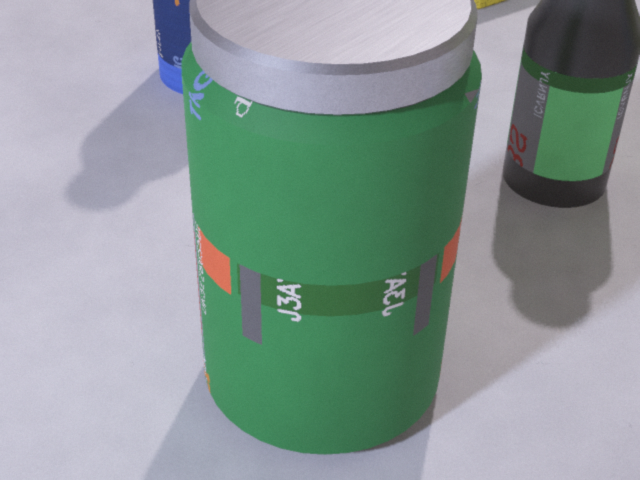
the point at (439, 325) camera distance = 316 mm
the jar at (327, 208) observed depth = 260 mm
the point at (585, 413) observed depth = 348 mm
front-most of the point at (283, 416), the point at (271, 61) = The point at (271, 61)
